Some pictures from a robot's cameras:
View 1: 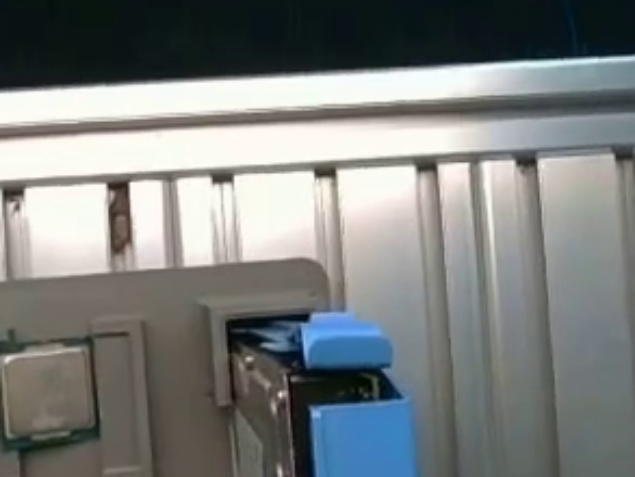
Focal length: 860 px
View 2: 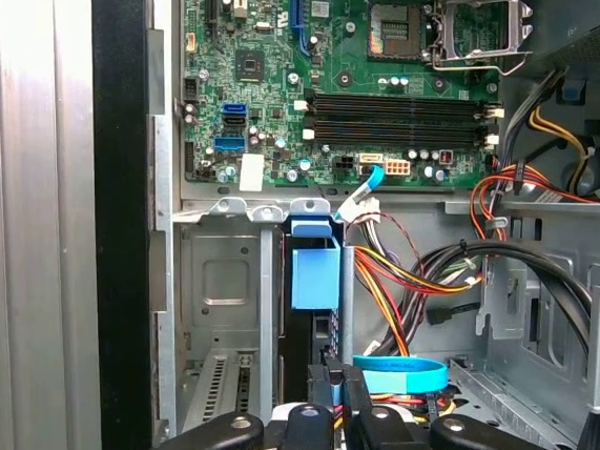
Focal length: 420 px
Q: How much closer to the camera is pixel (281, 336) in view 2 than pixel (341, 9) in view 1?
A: 100.4 cm
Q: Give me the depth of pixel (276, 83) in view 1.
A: 33.4 cm
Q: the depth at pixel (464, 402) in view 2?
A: 29.0 cm
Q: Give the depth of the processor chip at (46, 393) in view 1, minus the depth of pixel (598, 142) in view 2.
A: -4.9 cm
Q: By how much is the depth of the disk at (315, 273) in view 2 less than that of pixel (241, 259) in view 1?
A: 14.8 cm
